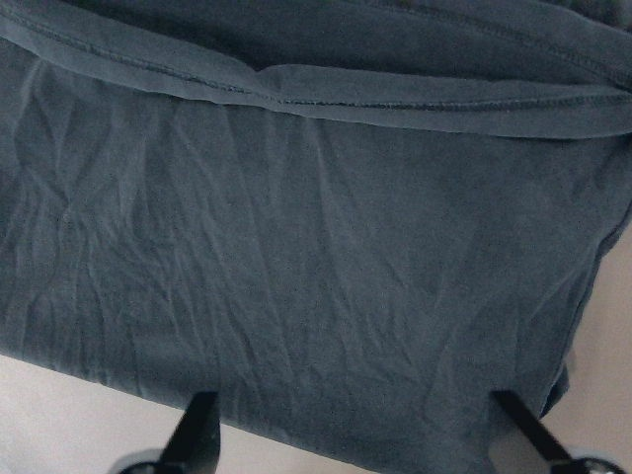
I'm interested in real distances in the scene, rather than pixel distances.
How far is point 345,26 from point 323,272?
148mm

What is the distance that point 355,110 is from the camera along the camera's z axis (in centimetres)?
26.6

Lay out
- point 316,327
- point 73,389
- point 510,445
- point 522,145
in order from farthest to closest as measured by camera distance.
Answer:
point 73,389 → point 316,327 → point 522,145 → point 510,445

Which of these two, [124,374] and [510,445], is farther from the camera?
[124,374]

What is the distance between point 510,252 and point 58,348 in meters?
0.314

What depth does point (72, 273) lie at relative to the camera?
32.5 centimetres

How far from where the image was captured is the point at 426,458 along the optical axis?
301mm

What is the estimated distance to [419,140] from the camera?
0.882ft

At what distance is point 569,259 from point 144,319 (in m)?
0.277

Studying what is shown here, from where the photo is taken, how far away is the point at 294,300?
30.4cm

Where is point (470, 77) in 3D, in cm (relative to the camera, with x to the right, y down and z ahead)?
(8.5, -8.8, 25.3)

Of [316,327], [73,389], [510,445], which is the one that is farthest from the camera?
[73,389]

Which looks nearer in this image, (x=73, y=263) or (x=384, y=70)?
(x=384, y=70)

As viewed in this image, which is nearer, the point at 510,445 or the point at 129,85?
the point at 510,445

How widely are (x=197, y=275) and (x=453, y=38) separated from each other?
21.6 centimetres

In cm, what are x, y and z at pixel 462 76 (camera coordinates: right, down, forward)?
(8.1, -8.8, 25.3)

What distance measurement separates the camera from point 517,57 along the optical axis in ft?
0.814

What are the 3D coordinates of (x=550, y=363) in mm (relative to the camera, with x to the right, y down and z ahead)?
(142, 78, 277)

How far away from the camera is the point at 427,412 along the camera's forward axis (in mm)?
296

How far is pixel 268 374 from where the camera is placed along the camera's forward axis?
316mm

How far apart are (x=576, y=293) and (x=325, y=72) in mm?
195

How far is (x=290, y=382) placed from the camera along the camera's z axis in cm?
31.4

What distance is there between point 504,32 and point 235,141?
167 mm
